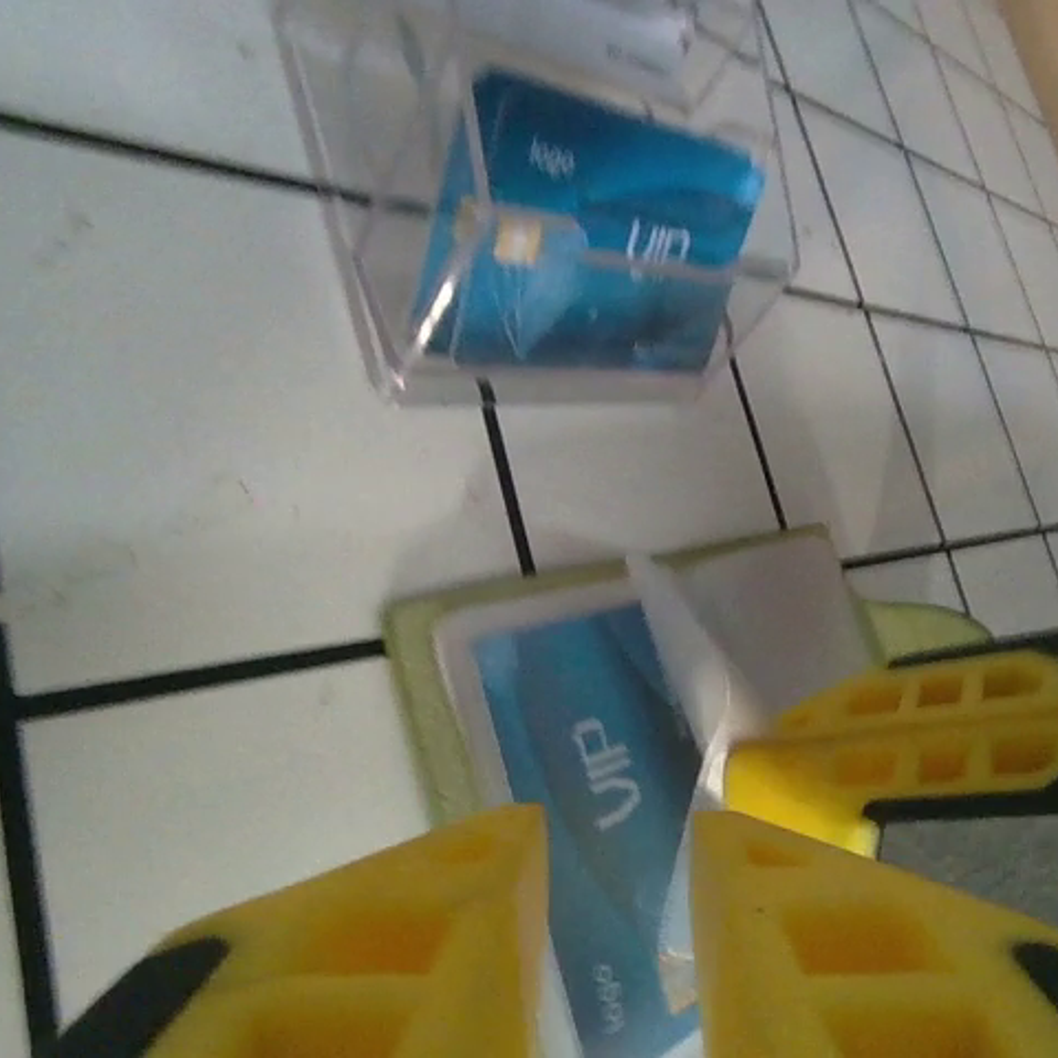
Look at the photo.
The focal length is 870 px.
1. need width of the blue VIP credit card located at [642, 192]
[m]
0.056 m.
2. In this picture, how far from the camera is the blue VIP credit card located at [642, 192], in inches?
7.7 in.
